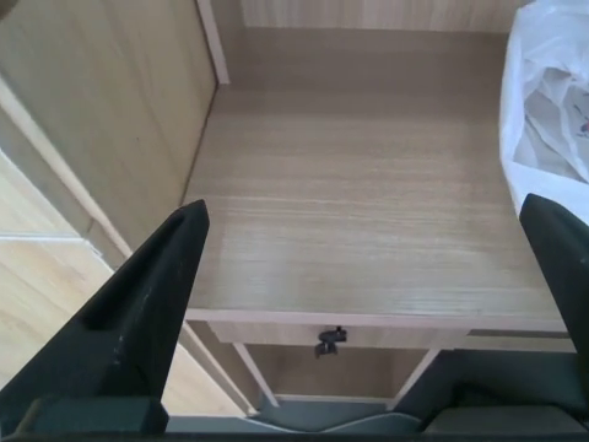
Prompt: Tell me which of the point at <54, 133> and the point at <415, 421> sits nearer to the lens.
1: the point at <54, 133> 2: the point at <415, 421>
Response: 1

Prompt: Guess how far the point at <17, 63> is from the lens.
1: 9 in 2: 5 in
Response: 1

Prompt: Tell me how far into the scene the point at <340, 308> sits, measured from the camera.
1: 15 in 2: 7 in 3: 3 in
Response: 1

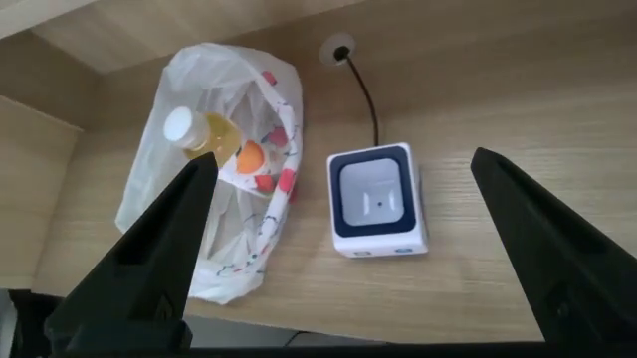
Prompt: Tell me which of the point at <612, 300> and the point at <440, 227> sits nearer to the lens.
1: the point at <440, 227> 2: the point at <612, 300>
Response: 2

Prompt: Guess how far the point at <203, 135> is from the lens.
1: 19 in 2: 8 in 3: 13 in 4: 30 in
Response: 3

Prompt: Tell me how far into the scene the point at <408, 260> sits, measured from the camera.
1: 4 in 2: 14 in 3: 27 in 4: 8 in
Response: 2

